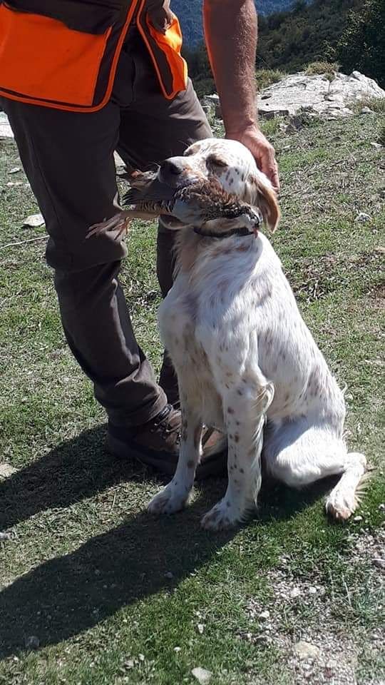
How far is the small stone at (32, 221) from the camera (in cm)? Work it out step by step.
Edges: (23, 224), (44, 220)
True span ~ 20.4 cm
Span in the image = sqrt((44 - 23)**2 + (224 - 220)**2) = 21 px
Focal length ~ 760 px
Distance from the camera = focal length * true span / span in the image = 760 * 20.4 / 21 = 738.3 cm
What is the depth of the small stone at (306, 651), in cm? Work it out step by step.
Edges: (293, 650), (319, 650)
True span ~ 9.9 cm
Span in the image = 319 - 293 = 26 px
Distance from the camera = focal length * true span / span in the image = 760 * 9.9 / 26 = 289.4 cm
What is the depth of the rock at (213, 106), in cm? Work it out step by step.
Edges: (214, 94), (218, 118)
True span ~ 37.2 cm
Span in the image = sqrt((218 - 214)**2 + (118 - 94)**2) = 24 px
Distance from the camera = focal length * true span / span in the image = 760 * 37.2 / 24 = 1178.0 cm
